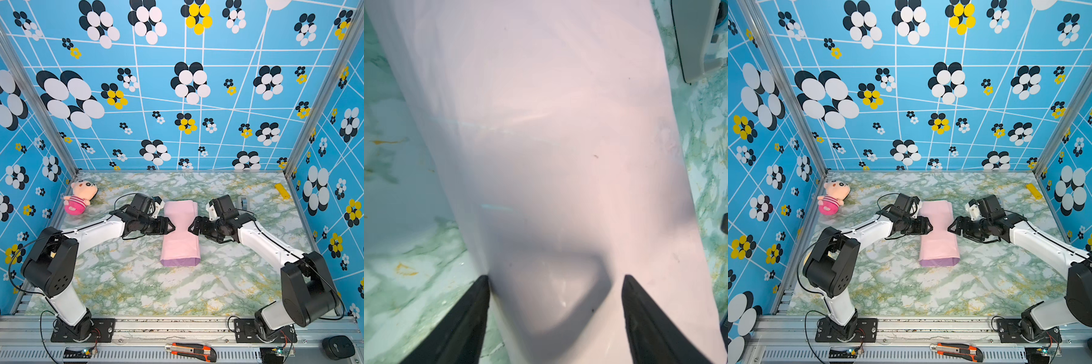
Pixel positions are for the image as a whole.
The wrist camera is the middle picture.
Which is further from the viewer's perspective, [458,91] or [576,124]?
[576,124]

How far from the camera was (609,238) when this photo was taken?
102 mm

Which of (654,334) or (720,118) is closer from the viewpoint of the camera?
(654,334)

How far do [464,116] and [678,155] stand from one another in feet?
0.443

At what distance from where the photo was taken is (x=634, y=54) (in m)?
0.109

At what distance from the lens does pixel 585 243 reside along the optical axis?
94 mm

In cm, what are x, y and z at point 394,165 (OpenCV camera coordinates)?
(-8.9, -1.0, 12.2)

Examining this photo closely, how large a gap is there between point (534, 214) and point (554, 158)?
2.3 centimetres

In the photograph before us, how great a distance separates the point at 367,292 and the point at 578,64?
0.158 m

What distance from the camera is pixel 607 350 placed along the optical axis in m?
0.102

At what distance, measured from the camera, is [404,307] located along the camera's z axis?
0.421 ft

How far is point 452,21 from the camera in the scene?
6.7cm

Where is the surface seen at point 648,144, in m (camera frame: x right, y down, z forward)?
(0.062, -0.021, 0.119)

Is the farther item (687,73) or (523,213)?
(687,73)

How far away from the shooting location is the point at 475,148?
0.074 meters

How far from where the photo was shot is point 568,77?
0.086 metres

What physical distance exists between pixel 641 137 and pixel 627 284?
0.242 ft
